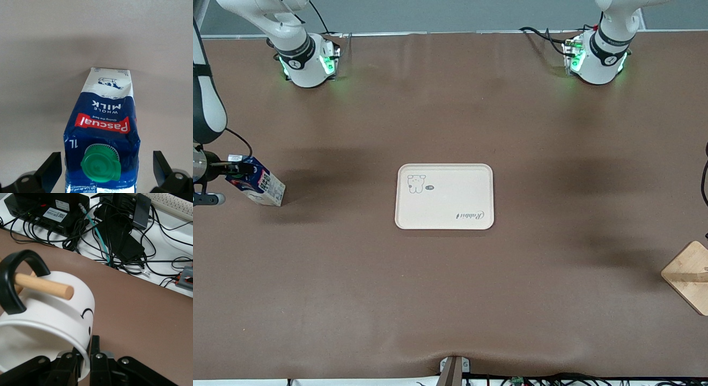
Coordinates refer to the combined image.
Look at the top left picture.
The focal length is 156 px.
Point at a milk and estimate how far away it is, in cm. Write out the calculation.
Pixel: (104, 120)
Edge pixels: (64, 130), (137, 130)
Apparent size = 137 - 64 = 73 px
Physical size: about 6.7 cm
Distance = focal length * physical size / apparent size = 156 * 6.7 / 73 = 14.3 cm
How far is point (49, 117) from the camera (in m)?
0.35
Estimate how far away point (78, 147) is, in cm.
13.4
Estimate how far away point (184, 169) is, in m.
0.43
